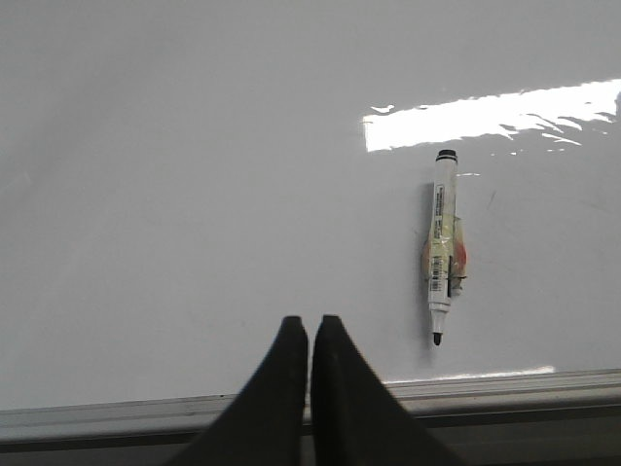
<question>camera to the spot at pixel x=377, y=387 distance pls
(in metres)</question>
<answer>0.082</answer>
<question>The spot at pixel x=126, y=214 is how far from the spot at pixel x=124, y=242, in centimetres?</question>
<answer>2.3</answer>
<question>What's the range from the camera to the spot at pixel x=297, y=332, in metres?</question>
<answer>0.104</answer>
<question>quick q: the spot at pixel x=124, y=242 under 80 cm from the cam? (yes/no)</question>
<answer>yes</answer>
